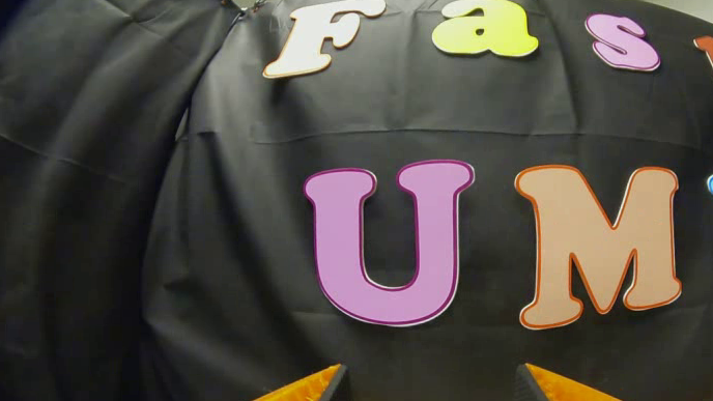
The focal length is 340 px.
1. Is the camera closer to pixel [263, 384] than to pixel [525, 140]?
no
2. Is the camera closer to pixel [565, 321] than to pixel [492, 77]?
yes
3. Work out how far pixel [433, 104] is from the camera's viewpoint. I need it in m. No need to be exact.
approx. 0.56 m
4. At what distance from the camera does pixel [313, 151] appear (m)? No need to be exact.
approx. 0.62 m
5. What is the depth value of pixel [704, 133] (m)? No need to be exact.
approx. 0.37 m
